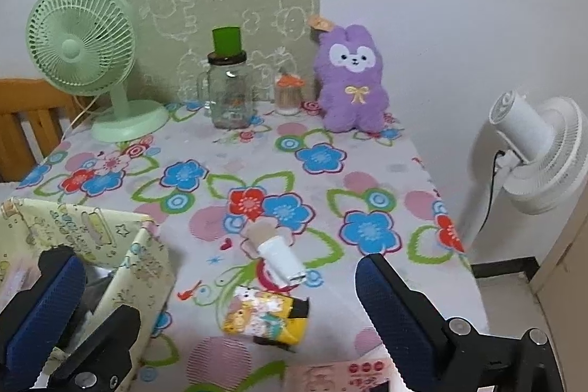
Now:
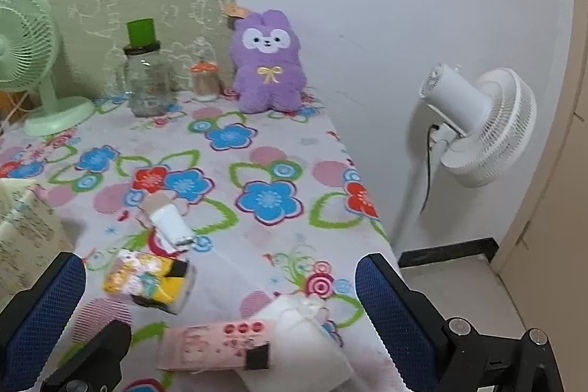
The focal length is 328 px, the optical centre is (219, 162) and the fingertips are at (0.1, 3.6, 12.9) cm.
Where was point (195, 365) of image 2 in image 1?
out of view
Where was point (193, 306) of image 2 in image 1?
[310, 344]
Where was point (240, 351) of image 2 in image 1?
[365, 389]
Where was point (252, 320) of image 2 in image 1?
[372, 358]
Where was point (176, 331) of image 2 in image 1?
[298, 370]
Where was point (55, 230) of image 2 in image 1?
[163, 266]
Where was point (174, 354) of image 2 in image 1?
out of view
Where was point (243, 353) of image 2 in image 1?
[367, 391]
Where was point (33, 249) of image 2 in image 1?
[146, 290]
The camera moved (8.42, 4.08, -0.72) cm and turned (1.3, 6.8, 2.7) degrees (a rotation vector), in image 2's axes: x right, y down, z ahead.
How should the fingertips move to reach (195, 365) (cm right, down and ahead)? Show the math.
In image 1: out of view, so can't triangulate
Depth by eye ≈ 21.0 cm
Right of the camera ≈ -1.8 cm
Down from the camera ≈ 15.1 cm
From the fingertips = (right, down, depth) - fingertips = (-1.8, 15.1, 21.0) - (0.1, 3.6, 12.9) = (-1.9, 11.5, 8.1) cm
Between the fingers? no
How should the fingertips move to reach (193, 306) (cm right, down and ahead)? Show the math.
In image 1: (310, 344)
Lens distortion: too large to triangulate
Depth by eye ≈ 27.1 cm
Right of the camera ≈ -2.3 cm
Down from the camera ≈ 12.8 cm
From the fingertips = (right, down, depth) - fingertips = (-2.3, 12.8, 27.1) - (0.1, 3.6, 12.9) = (-2.4, 9.2, 14.2) cm
Between the fingers? no
